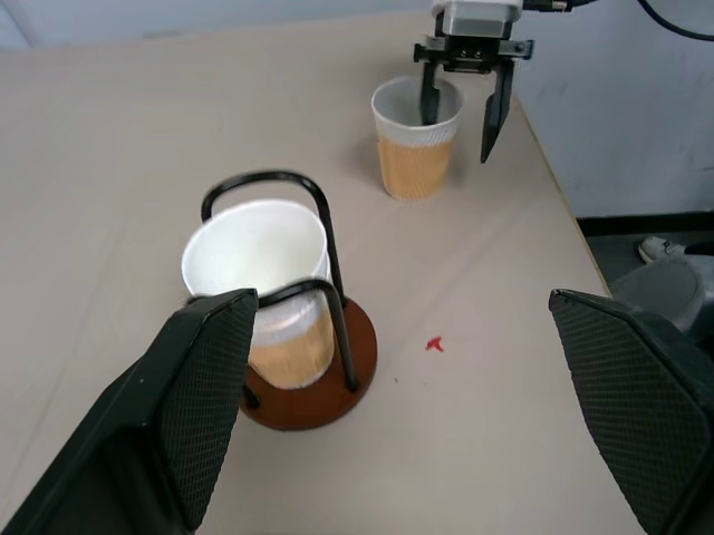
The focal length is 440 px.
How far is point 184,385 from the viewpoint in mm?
67

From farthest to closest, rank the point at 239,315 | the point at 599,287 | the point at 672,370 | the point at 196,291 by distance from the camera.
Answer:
the point at 599,287
the point at 196,291
the point at 239,315
the point at 672,370

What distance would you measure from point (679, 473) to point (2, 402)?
1.305 feet

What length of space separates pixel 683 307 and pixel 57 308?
578 mm

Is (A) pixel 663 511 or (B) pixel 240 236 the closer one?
(A) pixel 663 511

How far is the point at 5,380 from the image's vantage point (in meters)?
0.32

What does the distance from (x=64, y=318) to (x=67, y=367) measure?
0.05m

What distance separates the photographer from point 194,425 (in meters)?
0.07

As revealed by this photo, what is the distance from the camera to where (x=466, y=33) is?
31.1 centimetres

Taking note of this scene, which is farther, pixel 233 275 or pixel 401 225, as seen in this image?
pixel 401 225

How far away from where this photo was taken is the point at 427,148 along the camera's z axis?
0.35m

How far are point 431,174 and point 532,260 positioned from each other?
10.9 cm

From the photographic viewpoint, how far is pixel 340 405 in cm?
27.9

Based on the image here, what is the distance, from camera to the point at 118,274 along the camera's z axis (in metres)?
0.38

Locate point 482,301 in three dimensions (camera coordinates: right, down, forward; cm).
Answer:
(9.3, 2.4, 32.7)

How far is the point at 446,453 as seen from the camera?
265 mm

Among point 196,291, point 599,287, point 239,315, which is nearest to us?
point 239,315

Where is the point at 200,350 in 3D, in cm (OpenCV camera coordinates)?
(-2.6, 1.3, 7.2)

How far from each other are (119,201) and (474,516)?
0.41m

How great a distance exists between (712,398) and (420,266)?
0.958ft

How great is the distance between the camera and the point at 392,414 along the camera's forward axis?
0.28 meters

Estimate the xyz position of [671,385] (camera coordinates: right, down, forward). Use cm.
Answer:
(4.7, 1.8, 6.5)
